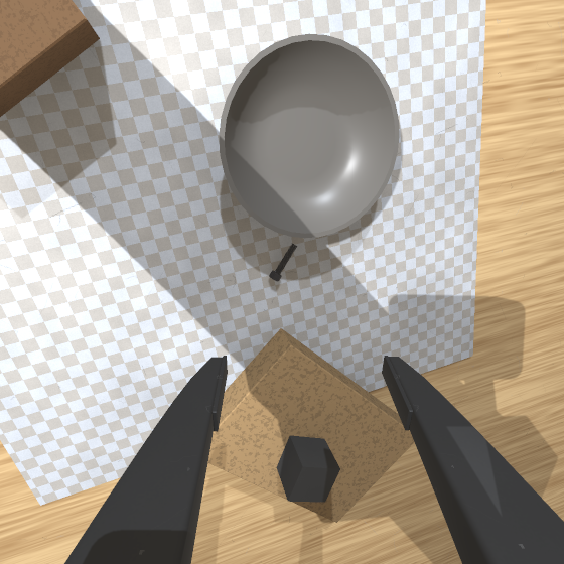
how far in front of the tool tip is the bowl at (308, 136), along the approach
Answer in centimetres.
12.4 cm
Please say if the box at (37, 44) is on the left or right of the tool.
Left
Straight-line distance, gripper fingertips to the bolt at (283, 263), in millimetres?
112 mm
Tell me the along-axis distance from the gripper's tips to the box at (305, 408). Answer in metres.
0.085 m
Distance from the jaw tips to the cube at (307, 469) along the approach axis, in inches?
2.0 in
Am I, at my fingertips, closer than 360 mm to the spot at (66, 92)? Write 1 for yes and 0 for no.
1
